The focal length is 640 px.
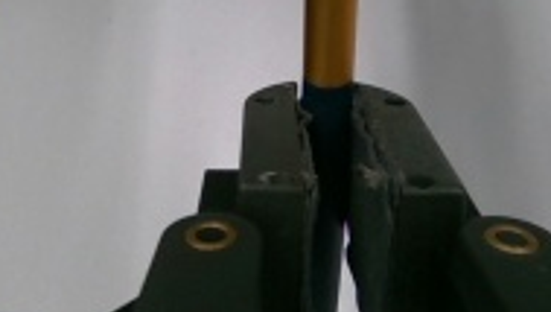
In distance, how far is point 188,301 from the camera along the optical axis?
0.200ft

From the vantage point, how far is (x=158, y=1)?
0.715 ft

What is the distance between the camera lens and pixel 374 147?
8.6 centimetres

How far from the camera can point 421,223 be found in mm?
74

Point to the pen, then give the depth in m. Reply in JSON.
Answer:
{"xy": [333, 13], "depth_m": 0.088}

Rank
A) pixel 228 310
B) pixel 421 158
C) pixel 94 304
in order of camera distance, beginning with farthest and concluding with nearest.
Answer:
pixel 94 304
pixel 421 158
pixel 228 310

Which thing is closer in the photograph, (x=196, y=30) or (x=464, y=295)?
(x=464, y=295)

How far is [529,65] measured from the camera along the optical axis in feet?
0.708

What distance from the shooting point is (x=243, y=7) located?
0.716ft

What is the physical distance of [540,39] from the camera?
219 millimetres

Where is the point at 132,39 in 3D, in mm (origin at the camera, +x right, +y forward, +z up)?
(-49, 213, 40)

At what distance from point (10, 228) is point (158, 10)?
86 mm

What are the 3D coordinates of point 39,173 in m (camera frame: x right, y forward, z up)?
(-0.074, 0.197, -0.005)

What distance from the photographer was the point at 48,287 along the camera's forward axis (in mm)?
186

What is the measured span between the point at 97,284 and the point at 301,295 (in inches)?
4.80

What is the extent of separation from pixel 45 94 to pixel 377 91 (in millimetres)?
135

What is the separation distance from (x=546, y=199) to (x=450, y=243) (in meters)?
0.142

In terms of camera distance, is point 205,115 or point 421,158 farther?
point 205,115
